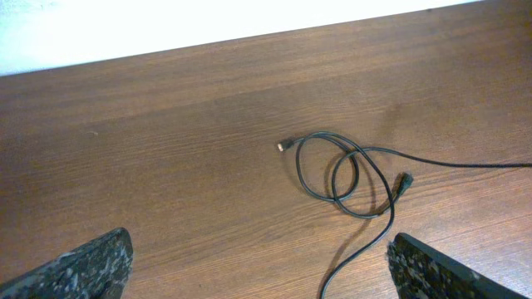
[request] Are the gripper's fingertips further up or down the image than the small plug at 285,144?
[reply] down
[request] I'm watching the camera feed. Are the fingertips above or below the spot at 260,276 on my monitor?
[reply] above
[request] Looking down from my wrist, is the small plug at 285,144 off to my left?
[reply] no
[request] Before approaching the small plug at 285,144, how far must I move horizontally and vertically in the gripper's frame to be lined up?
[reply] right: 3.3 cm / down: 13.1 cm
